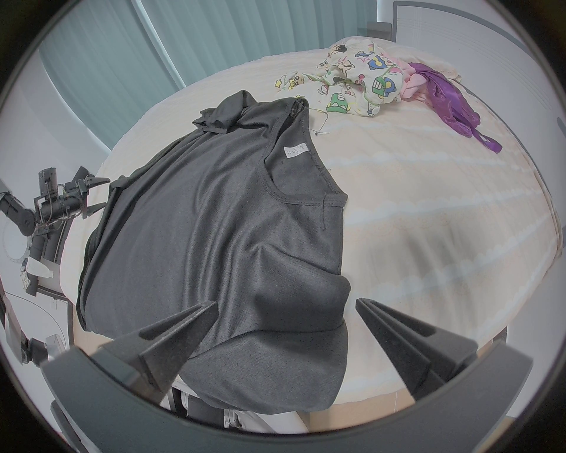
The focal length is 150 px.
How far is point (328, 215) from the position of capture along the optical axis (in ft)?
0.468

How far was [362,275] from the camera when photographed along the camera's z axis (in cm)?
12.0

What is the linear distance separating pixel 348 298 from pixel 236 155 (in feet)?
0.725

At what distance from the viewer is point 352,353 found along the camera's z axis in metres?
0.096

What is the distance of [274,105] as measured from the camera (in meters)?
0.198

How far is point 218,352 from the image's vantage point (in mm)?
106

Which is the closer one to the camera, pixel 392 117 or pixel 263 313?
pixel 263 313

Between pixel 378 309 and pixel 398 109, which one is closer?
pixel 378 309

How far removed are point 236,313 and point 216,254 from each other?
63 millimetres

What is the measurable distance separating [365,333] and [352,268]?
0.057 metres

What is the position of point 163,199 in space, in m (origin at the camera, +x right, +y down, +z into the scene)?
(-0.195, -0.044, 0.209)

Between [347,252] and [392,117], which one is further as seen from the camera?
[392,117]

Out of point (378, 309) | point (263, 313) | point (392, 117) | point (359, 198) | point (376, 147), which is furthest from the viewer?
point (392, 117)

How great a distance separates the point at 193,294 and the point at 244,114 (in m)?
0.273

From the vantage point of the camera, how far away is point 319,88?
233 millimetres

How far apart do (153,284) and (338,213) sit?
23.3 centimetres

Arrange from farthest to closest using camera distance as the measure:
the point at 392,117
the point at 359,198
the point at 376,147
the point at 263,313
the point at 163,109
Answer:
the point at 163,109 → the point at 392,117 → the point at 376,147 → the point at 359,198 → the point at 263,313

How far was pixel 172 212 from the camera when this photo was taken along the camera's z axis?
0.635 feet

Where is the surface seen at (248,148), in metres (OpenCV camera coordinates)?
(-0.050, -0.114, 0.207)

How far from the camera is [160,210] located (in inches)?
7.92

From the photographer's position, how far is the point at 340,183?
0.162m

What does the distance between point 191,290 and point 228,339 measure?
0.064 m

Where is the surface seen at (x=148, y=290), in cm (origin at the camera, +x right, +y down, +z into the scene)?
(-17.1, 8.1, 14.7)
